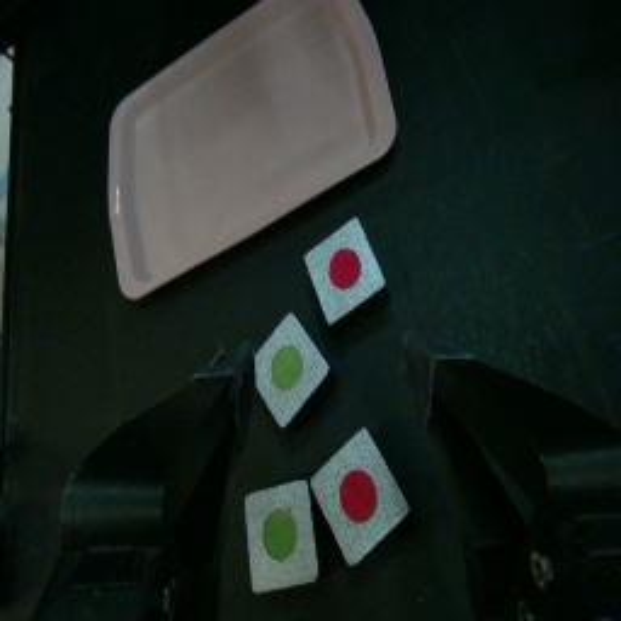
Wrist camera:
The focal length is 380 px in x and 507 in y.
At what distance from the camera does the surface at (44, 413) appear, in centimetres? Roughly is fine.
26
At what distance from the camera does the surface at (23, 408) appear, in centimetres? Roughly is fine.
26
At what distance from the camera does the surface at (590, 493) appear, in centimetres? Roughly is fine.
7
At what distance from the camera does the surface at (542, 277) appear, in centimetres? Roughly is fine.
19
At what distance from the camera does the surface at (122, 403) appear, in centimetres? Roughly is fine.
24
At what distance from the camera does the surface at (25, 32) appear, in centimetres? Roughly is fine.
40
